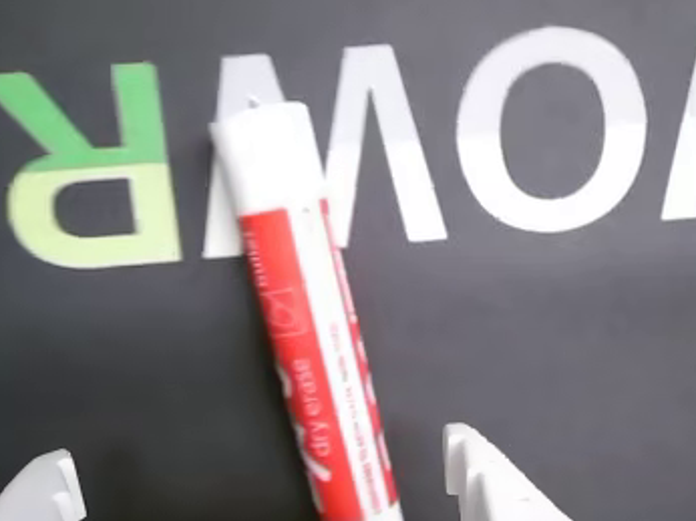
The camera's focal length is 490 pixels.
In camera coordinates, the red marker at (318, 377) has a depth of 10.0 cm.
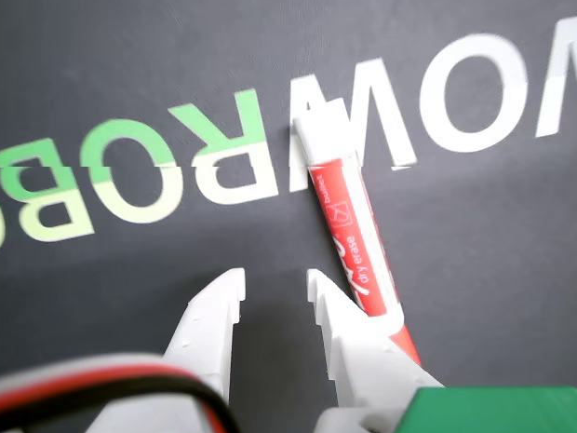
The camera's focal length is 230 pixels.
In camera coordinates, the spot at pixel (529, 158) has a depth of 9.9 cm.
